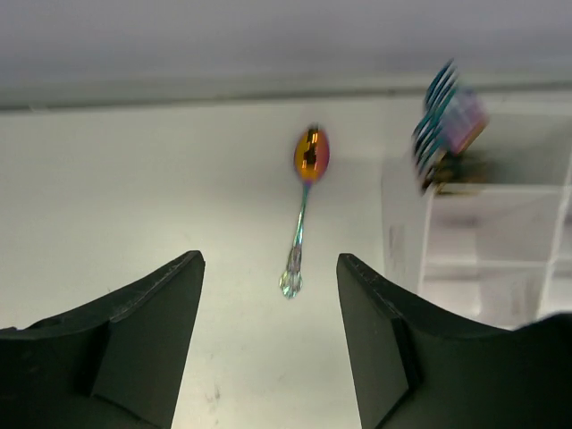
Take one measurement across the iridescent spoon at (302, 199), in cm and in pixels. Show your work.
Actual span ≈ 17.6 cm
Endpoints: (282, 292), (318, 126)
Apparent span = √((318 - 282)² + (292 - 126)²) = 170 px
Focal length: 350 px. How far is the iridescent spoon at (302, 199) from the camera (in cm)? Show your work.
Distance from the camera = focal length × actual span / apparent span = 350 × 17.6 / 170 = 36.2 cm
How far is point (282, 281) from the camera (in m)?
0.34
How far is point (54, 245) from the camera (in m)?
0.35
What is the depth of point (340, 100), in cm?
38.7
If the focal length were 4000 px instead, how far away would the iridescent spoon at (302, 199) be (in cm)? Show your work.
Distance from the camera = focal length × actual span / apparent span = 4000 × 17.6 / 170 = 414.1 cm
